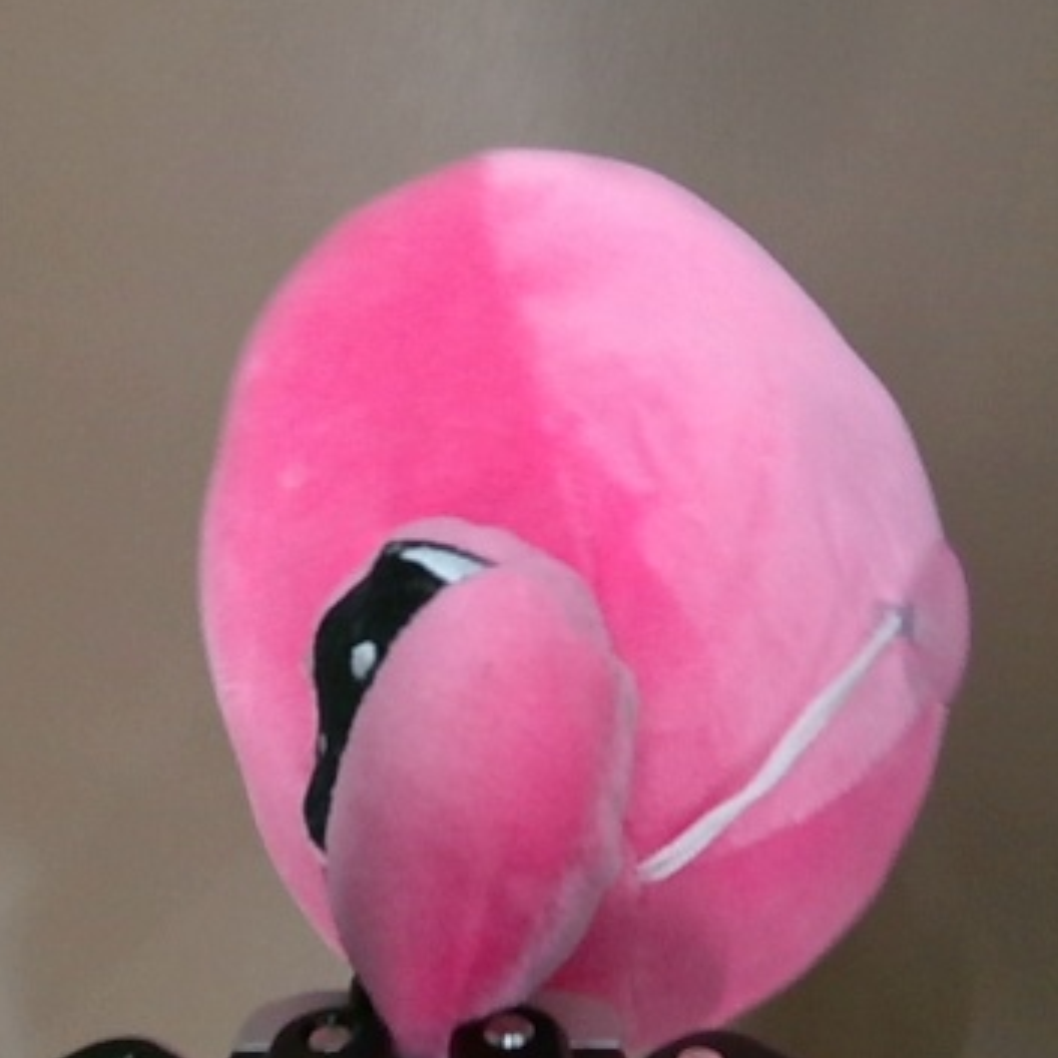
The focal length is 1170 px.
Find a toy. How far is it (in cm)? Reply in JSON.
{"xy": [587, 593], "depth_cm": 18.9}
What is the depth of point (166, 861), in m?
0.612
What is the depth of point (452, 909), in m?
0.147
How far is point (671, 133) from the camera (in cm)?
52.1
